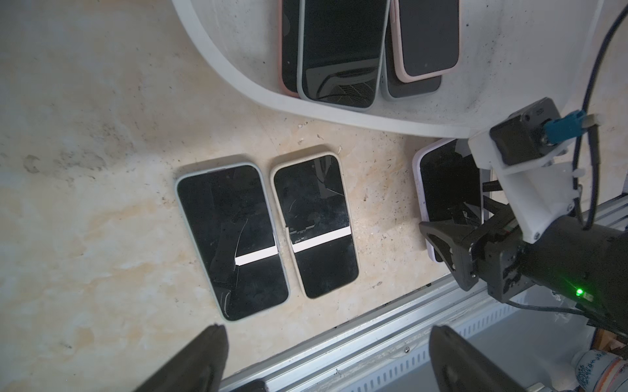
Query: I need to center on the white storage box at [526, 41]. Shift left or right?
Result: Right, that's it.
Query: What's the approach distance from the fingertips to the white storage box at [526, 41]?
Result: Approx. 229 mm.
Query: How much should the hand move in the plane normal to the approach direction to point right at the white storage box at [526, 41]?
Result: It's 226 mm right and 130 mm up in the gripper's frame.
